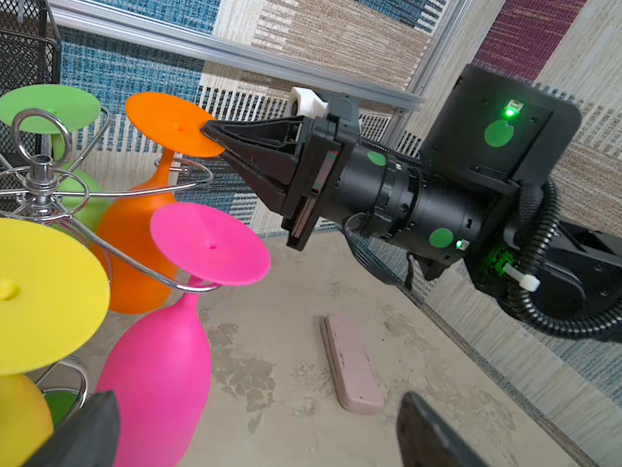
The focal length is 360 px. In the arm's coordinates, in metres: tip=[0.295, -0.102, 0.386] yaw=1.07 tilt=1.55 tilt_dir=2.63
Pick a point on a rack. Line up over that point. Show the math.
Rack: at (40, 188)
Where the gripper would land: below the image
Error right in the image ≈ -0.122 m
Error up in the image ≈ 0.129 m
Image right, in the arm's axes = (cos(yaw), sin(yaw)) = (cos(1.07), sin(1.07)) = (0.480, 0.877)
Image up, in the arm's axes = (-sin(yaw), cos(yaw)) = (-0.877, 0.480)
Move = error right × image right + error up × image up = -0.122 × (0.480, 0.877) + 0.129 × (-0.877, 0.480) = (-0.172, -0.045) m
New position = tip + move = (0.295, -0.102) + (-0.172, -0.045) = (0.123, -0.147) m
Length of the move = √((-0.172)² + (-0.045)²) = 0.178 m
Already lined up (within 0.02 m)? 0.178 ≥ 0.02, so no
